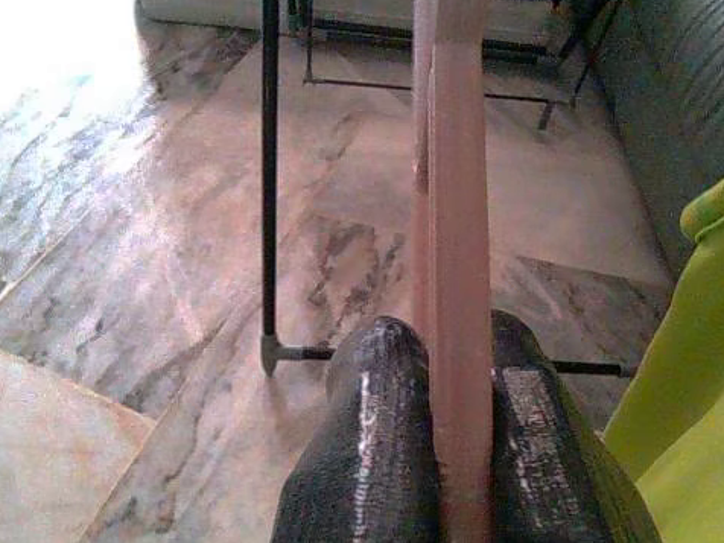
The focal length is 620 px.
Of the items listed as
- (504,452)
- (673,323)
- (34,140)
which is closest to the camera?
(504,452)

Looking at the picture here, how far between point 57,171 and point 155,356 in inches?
15.88

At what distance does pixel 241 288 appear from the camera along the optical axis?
93.9 cm

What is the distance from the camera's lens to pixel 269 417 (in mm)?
817

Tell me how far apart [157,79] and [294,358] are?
26.81 inches

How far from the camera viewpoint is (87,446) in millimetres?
773

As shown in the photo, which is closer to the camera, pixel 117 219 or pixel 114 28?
pixel 117 219

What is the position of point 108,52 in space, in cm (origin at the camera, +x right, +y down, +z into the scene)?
(-49.3, -42.6, 124.2)

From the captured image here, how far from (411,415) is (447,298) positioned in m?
0.014

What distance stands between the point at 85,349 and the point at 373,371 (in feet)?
2.876

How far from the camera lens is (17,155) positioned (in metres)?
1.055

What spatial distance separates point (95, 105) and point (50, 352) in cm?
50.9

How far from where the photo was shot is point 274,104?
682mm

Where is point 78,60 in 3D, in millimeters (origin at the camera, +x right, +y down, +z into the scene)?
(-542, -403, 1219)

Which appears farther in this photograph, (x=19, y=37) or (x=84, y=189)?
(x=19, y=37)

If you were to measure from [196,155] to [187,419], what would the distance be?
493mm

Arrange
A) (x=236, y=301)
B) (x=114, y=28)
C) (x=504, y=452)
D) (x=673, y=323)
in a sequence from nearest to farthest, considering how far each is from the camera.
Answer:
1. (x=504, y=452)
2. (x=673, y=323)
3. (x=236, y=301)
4. (x=114, y=28)

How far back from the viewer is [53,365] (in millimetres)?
837

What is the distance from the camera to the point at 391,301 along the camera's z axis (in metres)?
0.947

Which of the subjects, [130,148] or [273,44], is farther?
[130,148]

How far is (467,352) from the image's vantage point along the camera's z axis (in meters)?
0.067

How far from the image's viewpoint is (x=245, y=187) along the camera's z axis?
1.065 metres

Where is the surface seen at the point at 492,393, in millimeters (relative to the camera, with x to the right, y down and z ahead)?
(14, 13, 67)
